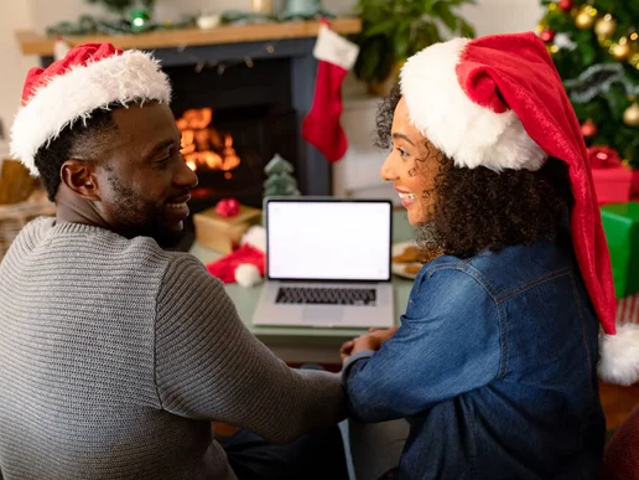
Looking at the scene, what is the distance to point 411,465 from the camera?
1.16m

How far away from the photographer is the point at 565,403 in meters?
1.11

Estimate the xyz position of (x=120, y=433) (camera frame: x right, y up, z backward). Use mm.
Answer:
(-305, -296, -972)

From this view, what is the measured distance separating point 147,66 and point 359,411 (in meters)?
0.75

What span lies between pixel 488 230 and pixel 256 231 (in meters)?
1.12

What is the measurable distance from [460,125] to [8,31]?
3.07m

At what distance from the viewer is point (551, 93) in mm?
1039

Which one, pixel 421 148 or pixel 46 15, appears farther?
pixel 46 15

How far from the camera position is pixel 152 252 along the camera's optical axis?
98cm

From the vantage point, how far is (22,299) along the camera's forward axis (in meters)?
1.02

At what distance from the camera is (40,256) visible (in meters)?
1.02

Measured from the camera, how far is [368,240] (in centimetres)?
185

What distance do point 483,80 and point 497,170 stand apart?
0.16m

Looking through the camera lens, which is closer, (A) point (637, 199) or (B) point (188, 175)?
(B) point (188, 175)

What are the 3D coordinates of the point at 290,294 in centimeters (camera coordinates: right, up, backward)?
(-8, -16, -181)

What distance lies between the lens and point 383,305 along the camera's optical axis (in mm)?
1735

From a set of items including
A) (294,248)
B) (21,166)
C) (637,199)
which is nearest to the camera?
(294,248)

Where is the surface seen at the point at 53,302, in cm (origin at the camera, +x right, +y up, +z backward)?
(-41, -10, -98)

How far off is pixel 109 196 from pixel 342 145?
270 centimetres

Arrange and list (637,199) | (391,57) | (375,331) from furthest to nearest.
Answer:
1. (391,57)
2. (637,199)
3. (375,331)

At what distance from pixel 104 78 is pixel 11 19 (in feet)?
8.85

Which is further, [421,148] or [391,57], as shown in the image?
[391,57]

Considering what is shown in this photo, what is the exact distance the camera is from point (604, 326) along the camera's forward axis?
1196 mm
